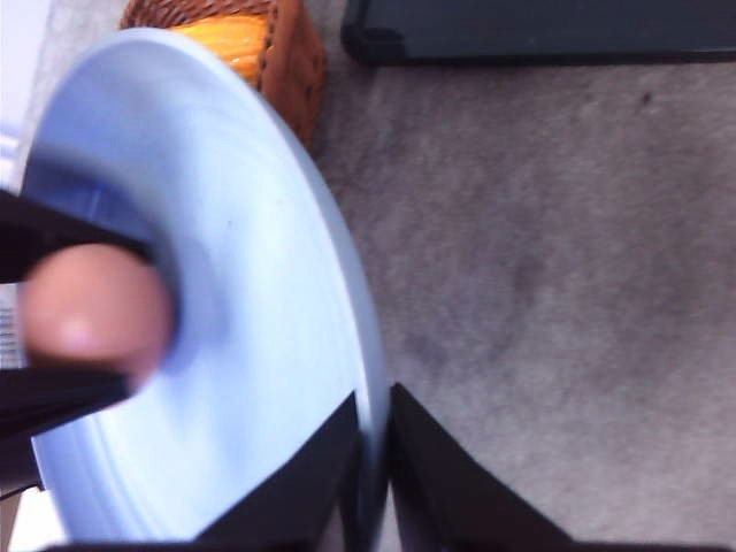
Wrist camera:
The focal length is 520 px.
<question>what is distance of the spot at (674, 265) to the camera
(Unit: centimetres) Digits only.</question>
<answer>19</answer>
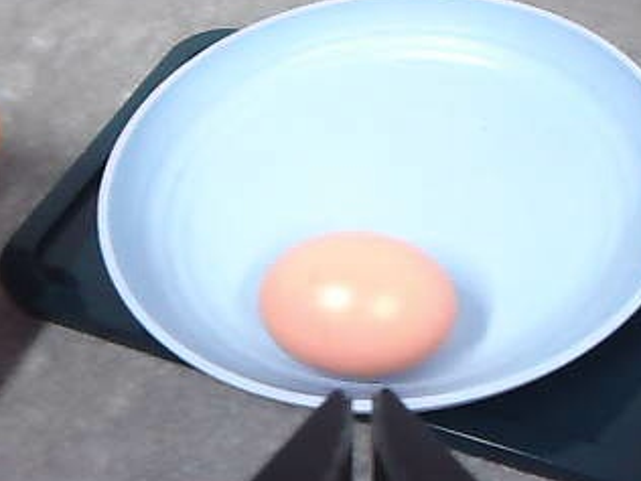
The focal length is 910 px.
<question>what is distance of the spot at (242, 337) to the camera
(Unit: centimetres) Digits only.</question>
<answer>29</answer>
